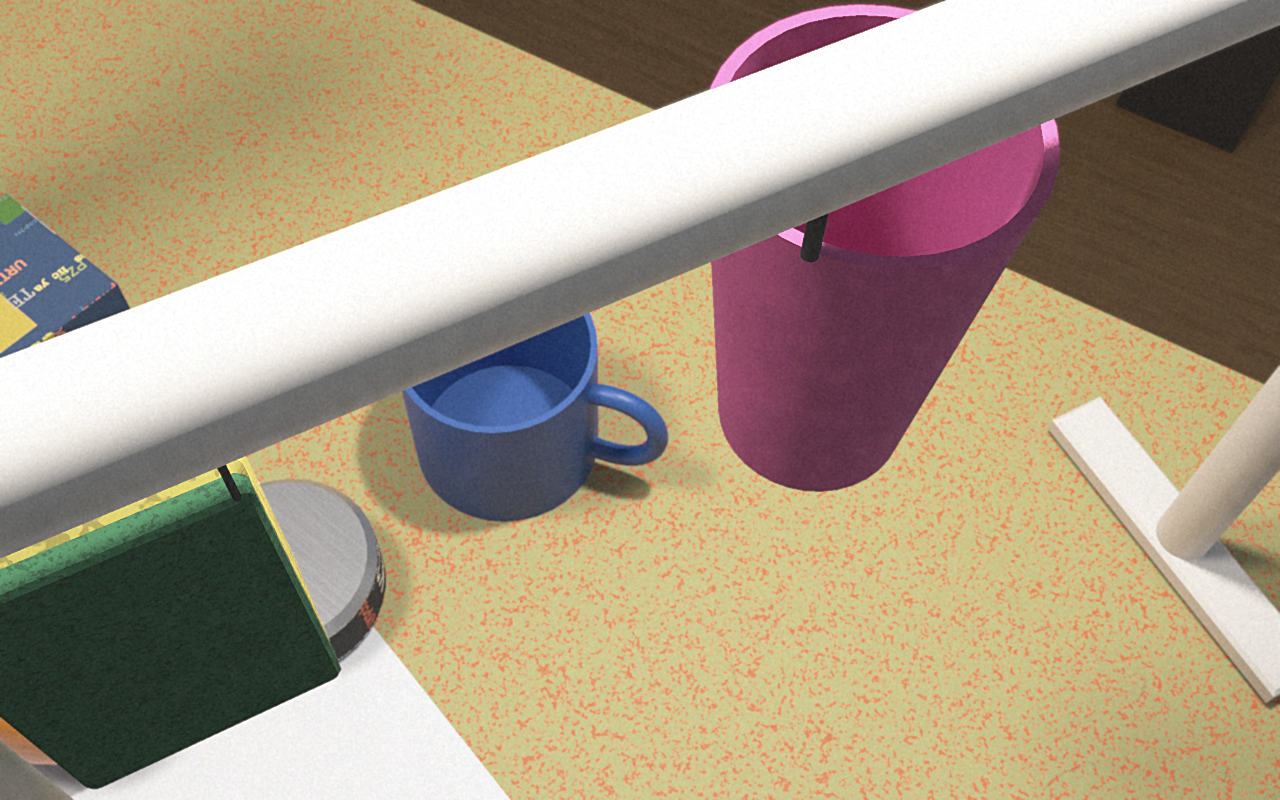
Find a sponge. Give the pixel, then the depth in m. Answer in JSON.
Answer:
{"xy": [156, 628], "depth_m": 0.237}

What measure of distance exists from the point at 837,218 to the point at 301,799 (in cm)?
37.4

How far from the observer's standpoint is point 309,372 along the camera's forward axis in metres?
0.183

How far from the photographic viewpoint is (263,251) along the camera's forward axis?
2.366 ft

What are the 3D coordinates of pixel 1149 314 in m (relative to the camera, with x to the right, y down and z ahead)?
(0.688, -0.116, 1.809)

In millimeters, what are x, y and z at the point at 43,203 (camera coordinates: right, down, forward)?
(-327, -108, 735)

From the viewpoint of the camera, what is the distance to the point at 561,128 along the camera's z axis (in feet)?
2.535

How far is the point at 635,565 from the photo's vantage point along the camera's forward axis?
629mm

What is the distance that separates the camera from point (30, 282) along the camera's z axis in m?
0.556

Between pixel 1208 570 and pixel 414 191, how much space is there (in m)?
0.453

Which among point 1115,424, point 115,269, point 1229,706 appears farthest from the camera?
point 115,269

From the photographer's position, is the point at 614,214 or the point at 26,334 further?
the point at 26,334

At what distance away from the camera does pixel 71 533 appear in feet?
0.705

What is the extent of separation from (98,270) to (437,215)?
41.9 centimetres

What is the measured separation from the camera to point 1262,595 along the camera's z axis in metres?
0.614

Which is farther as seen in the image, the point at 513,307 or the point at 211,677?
the point at 211,677

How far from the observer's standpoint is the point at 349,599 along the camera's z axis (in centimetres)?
57.8

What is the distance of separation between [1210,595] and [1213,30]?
0.444m
